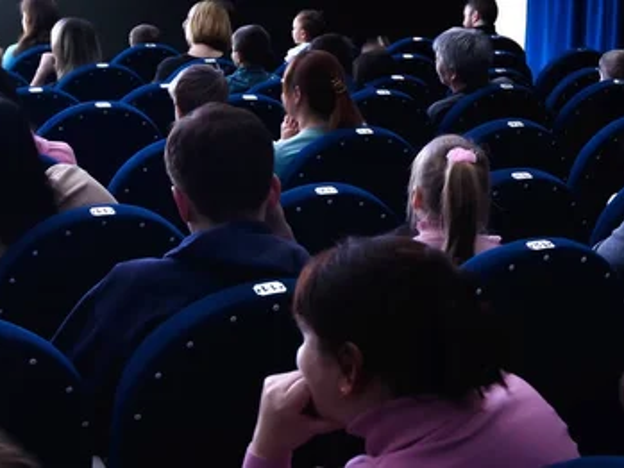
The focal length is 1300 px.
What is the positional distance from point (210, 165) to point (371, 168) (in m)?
1.51

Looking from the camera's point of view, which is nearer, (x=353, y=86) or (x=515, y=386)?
(x=515, y=386)

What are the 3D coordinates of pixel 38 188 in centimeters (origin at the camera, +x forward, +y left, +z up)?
(325, 69, 12)

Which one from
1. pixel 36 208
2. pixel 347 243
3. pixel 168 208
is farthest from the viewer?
pixel 168 208

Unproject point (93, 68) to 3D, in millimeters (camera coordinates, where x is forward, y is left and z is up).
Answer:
(6659, 1127, 855)

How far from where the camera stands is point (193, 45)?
26.3ft

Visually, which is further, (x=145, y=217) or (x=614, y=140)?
(x=614, y=140)

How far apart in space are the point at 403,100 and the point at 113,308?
3314 millimetres

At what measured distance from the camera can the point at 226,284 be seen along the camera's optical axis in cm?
243

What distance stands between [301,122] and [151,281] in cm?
220

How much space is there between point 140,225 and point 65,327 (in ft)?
1.24

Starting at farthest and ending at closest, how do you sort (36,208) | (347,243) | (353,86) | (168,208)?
1. (353,86)
2. (168,208)
3. (36,208)
4. (347,243)

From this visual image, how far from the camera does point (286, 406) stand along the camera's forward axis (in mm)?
1815

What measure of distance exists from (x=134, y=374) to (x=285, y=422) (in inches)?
13.1

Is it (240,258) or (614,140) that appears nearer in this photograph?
(240,258)

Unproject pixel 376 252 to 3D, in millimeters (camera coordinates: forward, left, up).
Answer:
(1660, -82, -24)

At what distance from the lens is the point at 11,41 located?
1211cm

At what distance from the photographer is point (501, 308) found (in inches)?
95.5

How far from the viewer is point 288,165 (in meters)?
4.11

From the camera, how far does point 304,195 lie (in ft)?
10.6

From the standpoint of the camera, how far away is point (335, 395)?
171 centimetres

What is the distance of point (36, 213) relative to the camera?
10.6ft

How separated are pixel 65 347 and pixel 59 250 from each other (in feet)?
0.97
